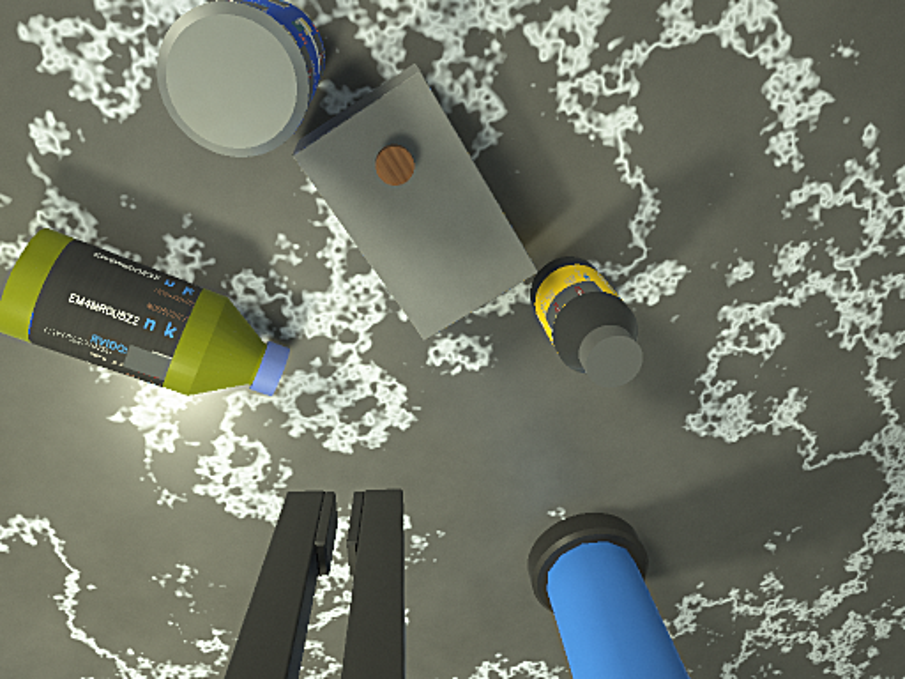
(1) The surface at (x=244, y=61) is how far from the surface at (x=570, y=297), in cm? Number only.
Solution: 21
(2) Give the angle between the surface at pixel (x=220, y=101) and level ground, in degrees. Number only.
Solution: 0
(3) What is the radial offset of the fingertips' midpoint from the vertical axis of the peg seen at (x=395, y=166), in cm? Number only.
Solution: 3
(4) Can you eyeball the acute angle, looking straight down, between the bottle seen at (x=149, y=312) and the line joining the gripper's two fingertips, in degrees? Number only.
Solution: 27
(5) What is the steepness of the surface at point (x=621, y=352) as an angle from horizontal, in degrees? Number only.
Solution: 0
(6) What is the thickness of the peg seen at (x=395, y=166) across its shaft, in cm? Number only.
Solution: 2
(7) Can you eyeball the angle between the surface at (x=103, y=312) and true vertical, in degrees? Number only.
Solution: 65
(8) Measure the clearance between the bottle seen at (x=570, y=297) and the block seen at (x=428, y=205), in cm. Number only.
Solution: 2
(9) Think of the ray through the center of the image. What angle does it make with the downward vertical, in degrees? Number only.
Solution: 27
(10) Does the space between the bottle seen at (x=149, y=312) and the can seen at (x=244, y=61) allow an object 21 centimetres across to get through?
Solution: no
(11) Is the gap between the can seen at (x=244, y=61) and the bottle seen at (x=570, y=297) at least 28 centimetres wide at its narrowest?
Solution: no
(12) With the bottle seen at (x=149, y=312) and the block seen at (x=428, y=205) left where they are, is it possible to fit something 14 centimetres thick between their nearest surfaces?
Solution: no
